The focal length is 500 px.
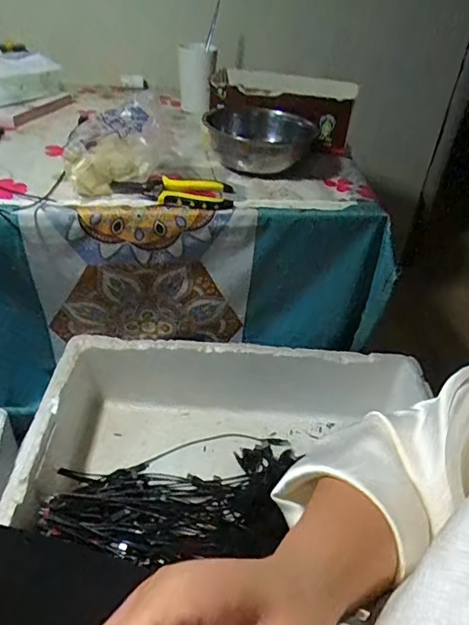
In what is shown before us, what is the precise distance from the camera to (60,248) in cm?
68.7

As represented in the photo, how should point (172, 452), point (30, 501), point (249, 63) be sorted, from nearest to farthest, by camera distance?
point (30, 501)
point (172, 452)
point (249, 63)

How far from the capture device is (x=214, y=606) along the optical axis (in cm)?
17.9

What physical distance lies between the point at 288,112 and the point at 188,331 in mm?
403

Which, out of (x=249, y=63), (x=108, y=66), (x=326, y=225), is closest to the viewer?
(x=326, y=225)

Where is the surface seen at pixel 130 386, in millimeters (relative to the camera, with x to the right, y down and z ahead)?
(-177, 127, 859)

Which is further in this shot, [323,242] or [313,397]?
[313,397]

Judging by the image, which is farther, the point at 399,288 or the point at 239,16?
the point at 239,16

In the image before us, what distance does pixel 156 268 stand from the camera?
73.5 cm

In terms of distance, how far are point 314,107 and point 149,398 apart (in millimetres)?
556

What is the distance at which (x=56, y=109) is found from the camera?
2.932 ft

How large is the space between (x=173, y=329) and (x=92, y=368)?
14.9 cm

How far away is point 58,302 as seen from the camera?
76.5 cm

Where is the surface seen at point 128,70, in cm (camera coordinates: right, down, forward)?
(-22.6, -51.3, 106.6)

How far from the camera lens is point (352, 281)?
2.552ft

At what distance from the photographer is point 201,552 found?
64.8cm

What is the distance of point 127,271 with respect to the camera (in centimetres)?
73.5

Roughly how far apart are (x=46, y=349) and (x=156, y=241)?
28.4 cm

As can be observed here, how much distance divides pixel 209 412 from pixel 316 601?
0.695m

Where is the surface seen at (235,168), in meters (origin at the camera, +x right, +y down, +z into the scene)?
(0.002, -0.219, 0.765)

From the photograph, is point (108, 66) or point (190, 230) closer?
point (190, 230)

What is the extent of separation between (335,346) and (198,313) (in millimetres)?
242

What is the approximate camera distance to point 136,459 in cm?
84.2
